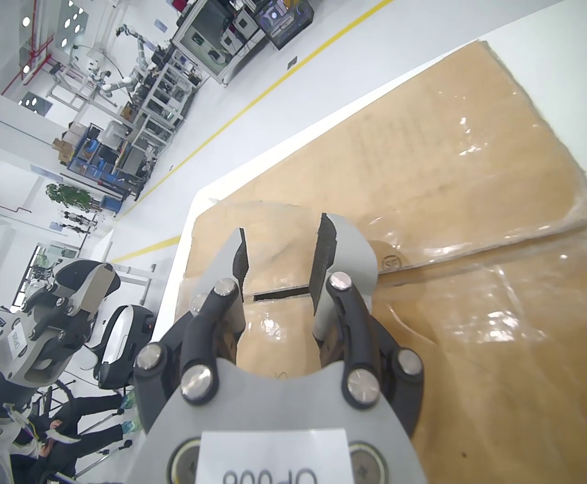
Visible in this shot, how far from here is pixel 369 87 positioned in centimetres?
124.4

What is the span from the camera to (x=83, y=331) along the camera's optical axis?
0.20 meters

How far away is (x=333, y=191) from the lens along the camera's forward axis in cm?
14.1

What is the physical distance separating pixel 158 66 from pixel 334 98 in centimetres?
455.7

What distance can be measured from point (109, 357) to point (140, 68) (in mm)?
4848

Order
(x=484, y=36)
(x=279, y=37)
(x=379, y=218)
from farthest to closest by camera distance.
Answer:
(x=279, y=37)
(x=484, y=36)
(x=379, y=218)

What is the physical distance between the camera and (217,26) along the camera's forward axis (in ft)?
8.88

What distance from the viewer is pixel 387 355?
0.221 ft

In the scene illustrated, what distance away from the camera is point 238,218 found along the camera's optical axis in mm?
217

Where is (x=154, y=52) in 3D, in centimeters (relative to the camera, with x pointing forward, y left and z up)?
(411.8, 252.9, 365.1)

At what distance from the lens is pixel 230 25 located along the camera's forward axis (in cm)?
251.5

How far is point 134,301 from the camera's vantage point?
2.50 metres

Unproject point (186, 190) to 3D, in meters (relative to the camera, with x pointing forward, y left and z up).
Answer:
(2.709, 1.196, 0.550)

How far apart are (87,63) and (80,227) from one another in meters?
3.76

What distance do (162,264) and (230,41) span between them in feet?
9.40

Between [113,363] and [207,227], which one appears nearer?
[207,227]

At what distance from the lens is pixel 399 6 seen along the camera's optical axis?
1.29 m

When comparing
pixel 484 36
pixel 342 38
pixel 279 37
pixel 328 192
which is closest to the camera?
pixel 328 192

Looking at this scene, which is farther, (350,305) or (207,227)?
(207,227)

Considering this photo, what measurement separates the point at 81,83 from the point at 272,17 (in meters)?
4.61

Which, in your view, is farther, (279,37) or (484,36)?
(279,37)

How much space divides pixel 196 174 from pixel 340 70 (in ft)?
6.38

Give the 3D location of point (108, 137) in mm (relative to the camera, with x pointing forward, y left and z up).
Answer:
(4395, 3598, 2039)
